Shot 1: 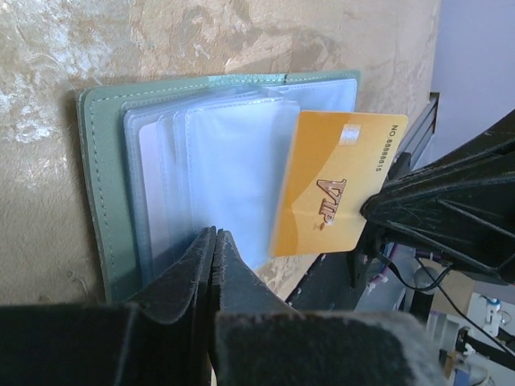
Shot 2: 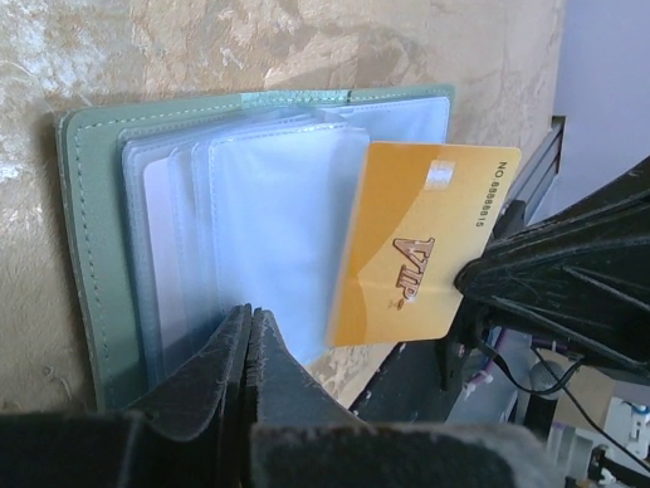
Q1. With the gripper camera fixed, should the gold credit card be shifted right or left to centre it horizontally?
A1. left

